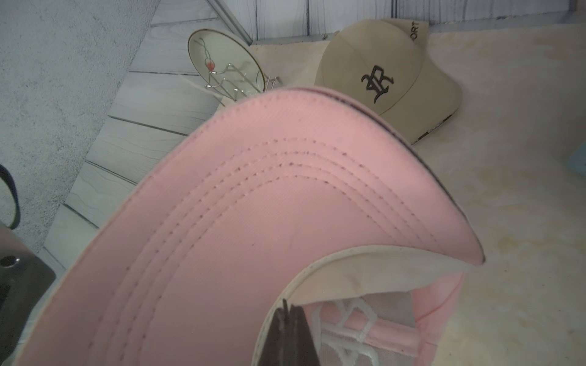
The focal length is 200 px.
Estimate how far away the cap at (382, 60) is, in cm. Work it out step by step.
Actual size ≈ 20.6 cm
Edges: (338, 33), (458, 106)
Apparent size = √((458 − 338)² + (106 − 33)²) = 140 px
Distance = focal length × actual size ÷ apparent size = 200 × 20.6 ÷ 140 = 29.4 cm
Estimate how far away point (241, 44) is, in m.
0.394
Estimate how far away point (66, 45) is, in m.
0.462
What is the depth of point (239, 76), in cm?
46.4
